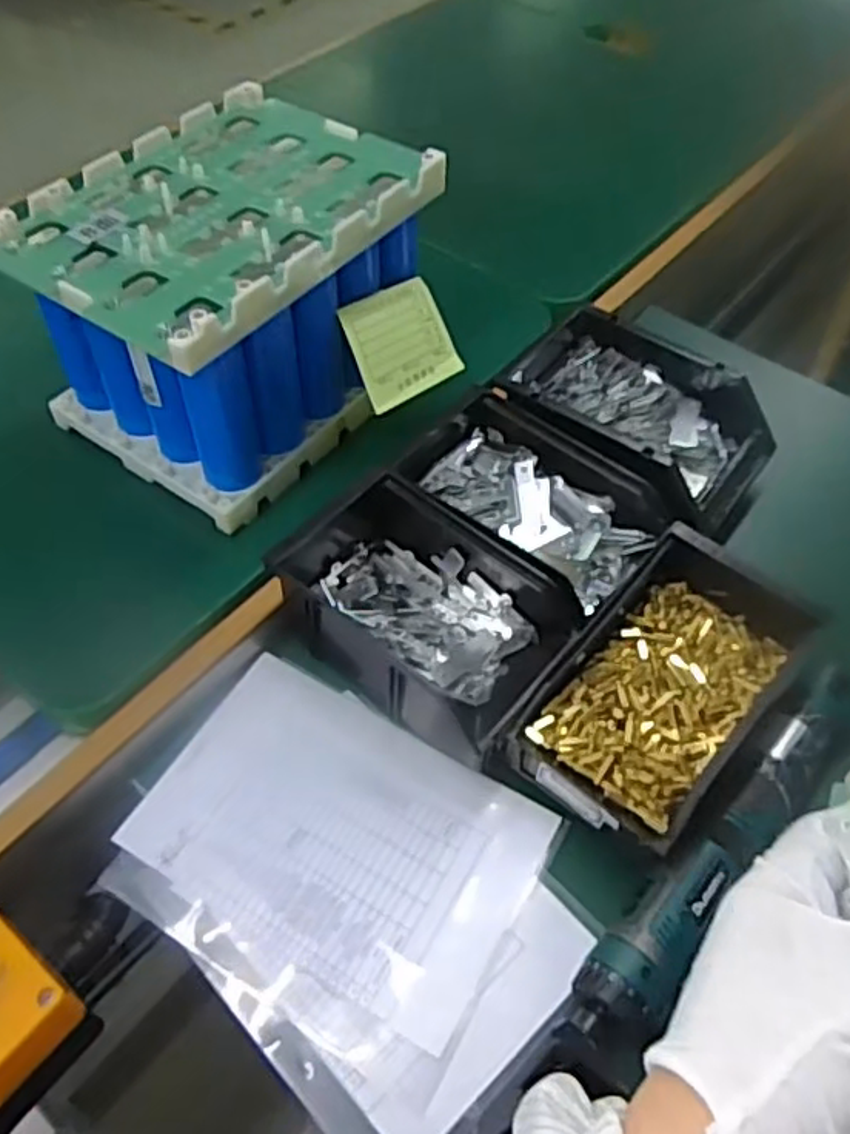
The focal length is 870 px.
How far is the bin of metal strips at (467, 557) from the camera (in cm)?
54.9
